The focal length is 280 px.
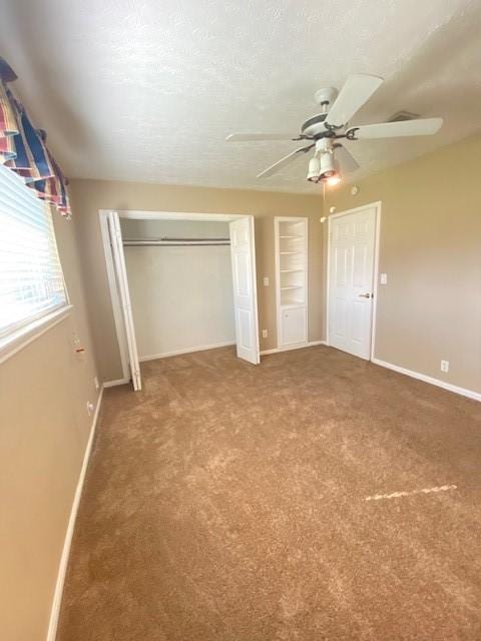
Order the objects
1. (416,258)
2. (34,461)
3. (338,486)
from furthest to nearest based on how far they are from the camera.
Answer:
(416,258), (338,486), (34,461)

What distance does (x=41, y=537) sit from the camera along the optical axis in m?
1.16

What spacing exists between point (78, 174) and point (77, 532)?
10.6 ft

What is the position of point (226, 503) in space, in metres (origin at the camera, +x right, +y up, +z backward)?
(-0.08, -1.12, -1.69)

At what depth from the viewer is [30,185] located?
5.21 feet

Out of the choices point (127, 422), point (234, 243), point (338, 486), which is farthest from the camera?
point (234, 243)

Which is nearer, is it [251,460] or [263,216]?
[251,460]

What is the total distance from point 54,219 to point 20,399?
1734mm

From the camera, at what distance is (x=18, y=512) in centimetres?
100

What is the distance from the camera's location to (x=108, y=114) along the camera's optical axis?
1.90 meters

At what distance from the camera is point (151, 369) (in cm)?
402

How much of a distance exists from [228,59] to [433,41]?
3.41 ft

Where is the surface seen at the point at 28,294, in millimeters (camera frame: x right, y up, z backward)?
(-1204, 145, -1571)

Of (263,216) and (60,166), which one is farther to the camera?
(263,216)

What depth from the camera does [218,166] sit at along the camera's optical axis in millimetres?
2941

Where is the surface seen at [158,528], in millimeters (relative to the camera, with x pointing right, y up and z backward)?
(-458, -1166, -1552)

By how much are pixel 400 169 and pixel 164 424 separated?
12.3ft

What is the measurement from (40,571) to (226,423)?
162 centimetres

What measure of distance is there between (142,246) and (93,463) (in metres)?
3.03

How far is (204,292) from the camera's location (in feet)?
15.4

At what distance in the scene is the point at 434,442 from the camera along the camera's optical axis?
85.2 inches

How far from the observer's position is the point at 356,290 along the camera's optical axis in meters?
3.99
